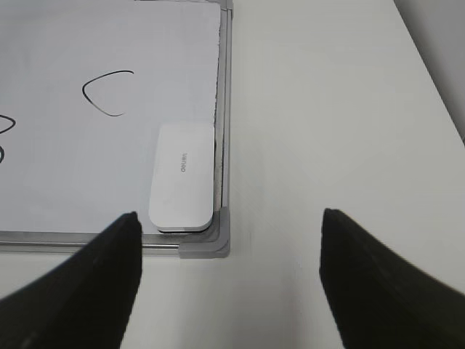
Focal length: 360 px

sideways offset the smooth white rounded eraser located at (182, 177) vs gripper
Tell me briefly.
Maybe 4.9 cm to the left.
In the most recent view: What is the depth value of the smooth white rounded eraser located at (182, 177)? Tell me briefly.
Maybe 39.3 cm.
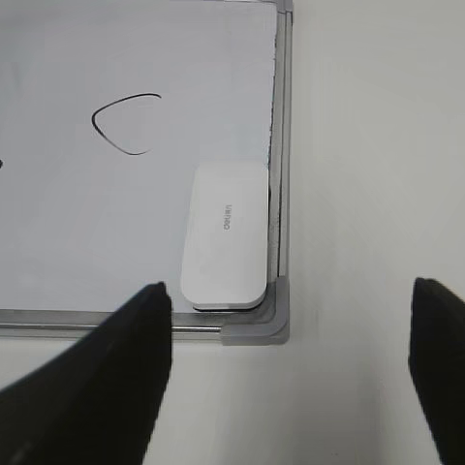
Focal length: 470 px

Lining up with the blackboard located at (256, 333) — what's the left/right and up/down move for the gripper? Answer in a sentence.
Slide 2.2 cm to the left and 14.4 cm down.
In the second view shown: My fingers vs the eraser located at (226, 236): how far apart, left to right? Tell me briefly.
4.7 cm to the left, approximately.
